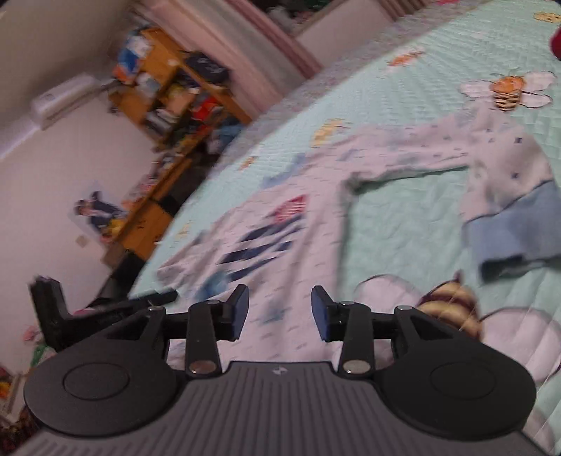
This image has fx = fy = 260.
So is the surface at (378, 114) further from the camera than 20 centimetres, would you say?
yes
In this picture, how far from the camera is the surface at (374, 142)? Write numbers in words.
thirty-two centimetres
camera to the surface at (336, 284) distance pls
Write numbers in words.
twenty centimetres
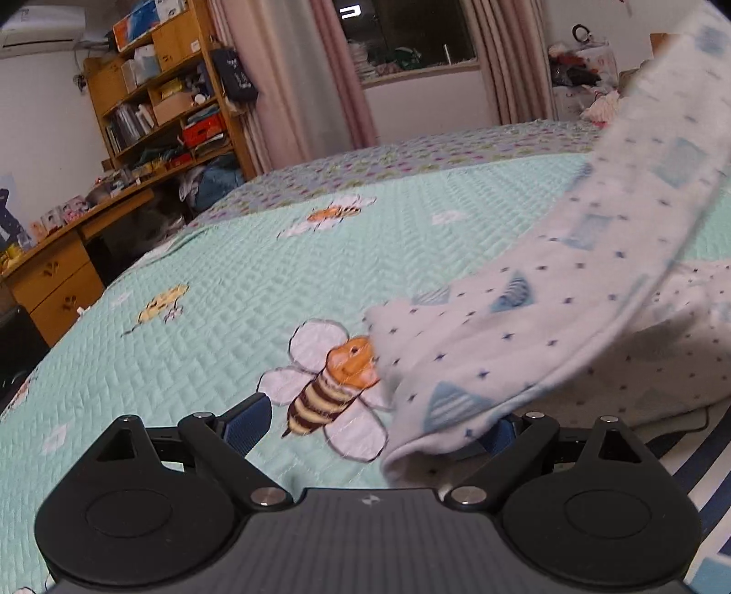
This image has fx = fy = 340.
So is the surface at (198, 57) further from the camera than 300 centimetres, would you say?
no
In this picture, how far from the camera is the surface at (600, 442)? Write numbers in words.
seven centimetres
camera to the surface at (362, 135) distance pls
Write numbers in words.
one hundred ninety-eight centimetres
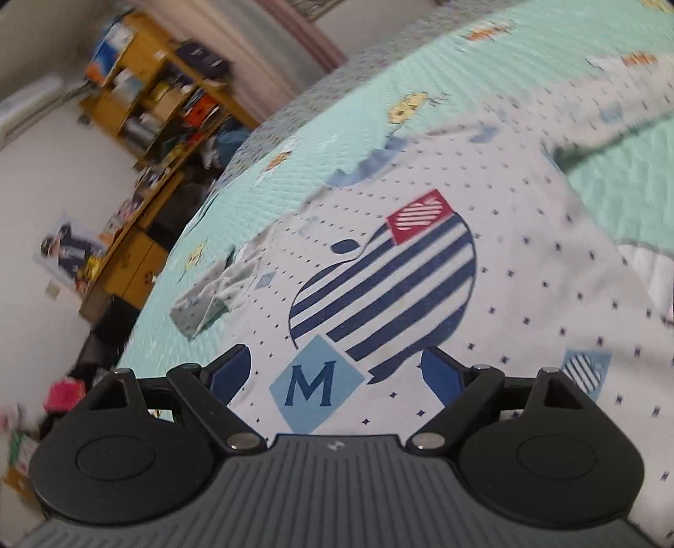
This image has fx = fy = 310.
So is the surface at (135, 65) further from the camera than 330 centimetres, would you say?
no
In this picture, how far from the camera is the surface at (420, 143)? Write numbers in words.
thirty-three centimetres
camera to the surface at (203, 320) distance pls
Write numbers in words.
forty-two centimetres
